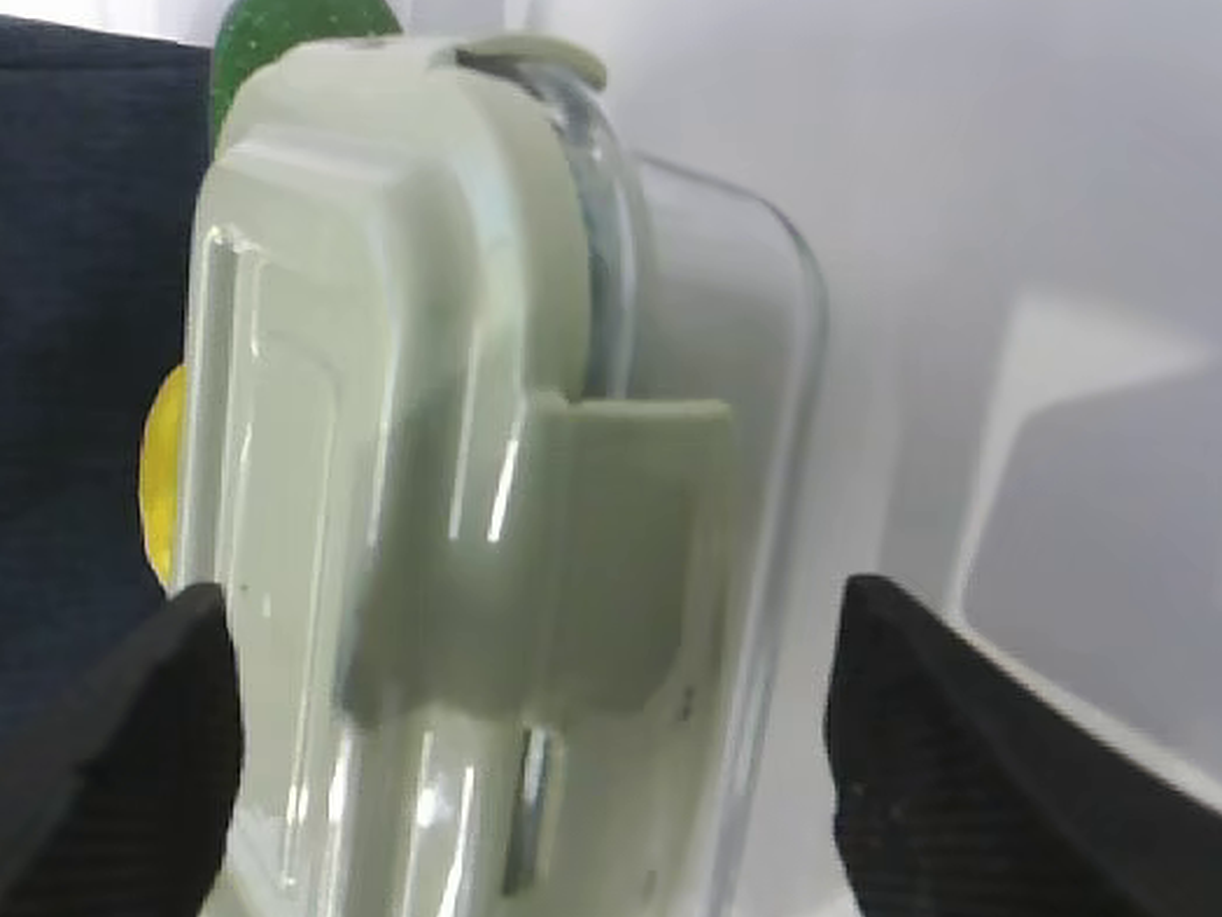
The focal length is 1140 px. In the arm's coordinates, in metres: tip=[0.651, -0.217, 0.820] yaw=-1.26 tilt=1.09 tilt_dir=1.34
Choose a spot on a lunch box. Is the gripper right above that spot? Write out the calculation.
Lunch box: at (488, 577)
Going straight down, the gripper lands at: (525, 657)
Error right in the image ≈ 0.008 m (measured in the arm's xy plane; from this camera angle, the point appears left of the landing spot)
Error up in the image ≈ 0.009 m
Image right, in the arm's axes = (cos(yaw), sin(yaw)) = (cos(-1.26), sin(-1.26)) = (0.306, -0.952)
Image up, in the arm's axes = (-sin(yaw), cos(yaw)) = (0.952, 0.306)
Move = error right × image right + error up × image up = 0.008 × (0.306, -0.952) + 0.009 × (0.952, 0.306) = (0.011, -0.005) m
Goal = tip + move = (0.651, -0.217) + (0.011, -0.005) = (0.662, -0.222) m
Length of the move = √(0.011² + (-0.005)²) = 0.012 m
Lined up (within 0.02 m)? 0.012 < 0.02, so yes
